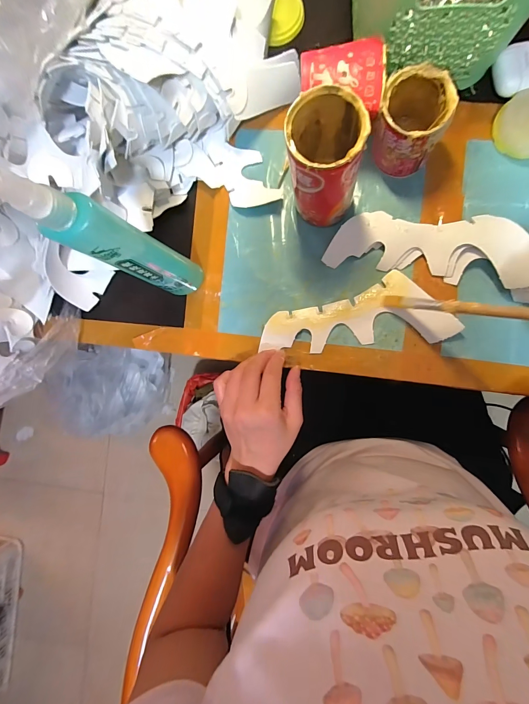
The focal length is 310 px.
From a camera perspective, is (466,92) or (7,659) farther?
(7,659)

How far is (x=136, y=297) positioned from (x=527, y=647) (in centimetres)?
46.8

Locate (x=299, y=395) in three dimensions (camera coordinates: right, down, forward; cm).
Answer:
(4.1, 4.7, 33.4)

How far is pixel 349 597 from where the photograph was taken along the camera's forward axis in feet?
0.66

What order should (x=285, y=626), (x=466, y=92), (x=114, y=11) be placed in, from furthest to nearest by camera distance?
(x=466, y=92) → (x=114, y=11) → (x=285, y=626)

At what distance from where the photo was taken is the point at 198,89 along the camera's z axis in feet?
1.01

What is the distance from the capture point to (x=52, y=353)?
1.270 ft

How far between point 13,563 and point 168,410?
0.77 m

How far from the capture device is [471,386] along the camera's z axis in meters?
0.33

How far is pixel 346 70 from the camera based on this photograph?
0.27 m

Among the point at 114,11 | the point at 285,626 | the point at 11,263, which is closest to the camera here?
the point at 285,626

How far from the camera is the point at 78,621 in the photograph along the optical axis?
1190mm

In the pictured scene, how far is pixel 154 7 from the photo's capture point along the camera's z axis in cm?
27.8

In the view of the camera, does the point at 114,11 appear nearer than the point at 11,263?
Yes

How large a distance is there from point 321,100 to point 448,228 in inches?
7.38

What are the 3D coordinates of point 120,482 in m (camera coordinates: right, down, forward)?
(-0.555, 0.515, 1.286)

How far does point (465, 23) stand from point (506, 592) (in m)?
0.44

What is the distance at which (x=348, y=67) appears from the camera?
0.867 feet

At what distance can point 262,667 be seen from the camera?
0.19m

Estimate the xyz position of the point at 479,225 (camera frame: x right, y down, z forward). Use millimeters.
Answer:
(236, -139, 308)

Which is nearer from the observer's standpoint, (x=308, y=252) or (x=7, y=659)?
(x=308, y=252)

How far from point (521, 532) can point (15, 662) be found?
170.2 centimetres

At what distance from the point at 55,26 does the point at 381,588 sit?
500 millimetres
